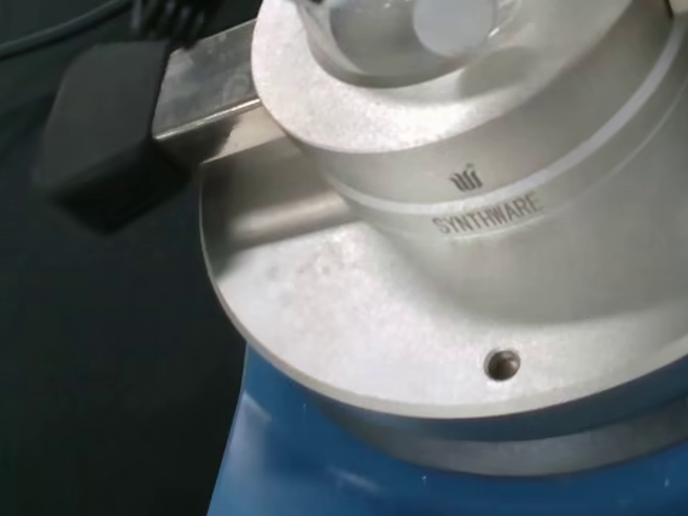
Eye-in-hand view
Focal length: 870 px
<question>Is the metal bowl at pixel (476, 192) less than 8 centimetres from the camera?</question>
<answer>no</answer>
<question>Is pixel (292, 36) less than 8 centimetres from the camera?</question>
<answer>no</answer>
<question>Is pixel (637, 211) less than 27 centimetres from the camera?</question>
<answer>yes</answer>
<question>Is pixel (400, 304) less than 30 centimetres from the camera?</question>
<answer>yes</answer>
<question>Is pixel (609, 481) less than 7 centimetres from the camera?</question>
<answer>no</answer>
<question>Is pixel (634, 395) less than 10 centimetres from the camera?</question>
<answer>no</answer>
<question>I need to know: is pixel (637, 131) over 7 centimetres from the camera?</question>
<answer>yes</answer>
<question>Find the depth of pixel (108, 76). Use centimetres. No need to be exact. Write numbers in words.</question>
<answer>nineteen centimetres</answer>
